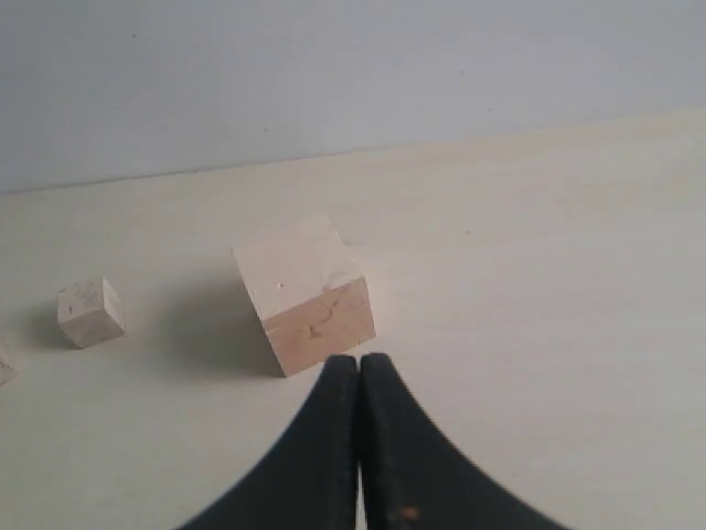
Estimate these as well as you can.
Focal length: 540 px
1. Which half of a non-mirrored copy of this photo contains the tiniest cube near (92, 313), right or left?
left
2. Which is horizontally closer to the right edge of the image, the large pale cube near (303, 292) or the tiniest cube near (92, 313)?
the large pale cube
